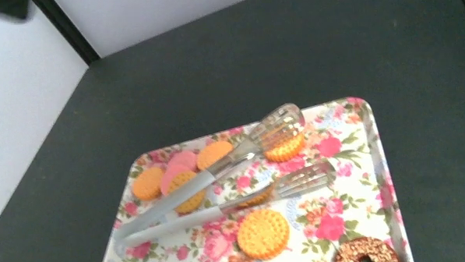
<question>Suppose the round golden cookie at (146, 182) is to be moved into the round orange cookie at (263, 233)'s column of the photo. Is the needed shift toward the left?</question>
<answer>no</answer>
<question>In a copy of this image mirrored top-to-bottom, is the round orange cookie at (263, 233) to the right or left of the round golden cookie at (146, 182)?</question>
<answer>right</answer>
<question>Scanning the photo from top to bottom, which of the round orange cookie at (263, 233) or the round golden cookie at (146, 182) would you reach last?</question>
<answer>the round orange cookie</answer>
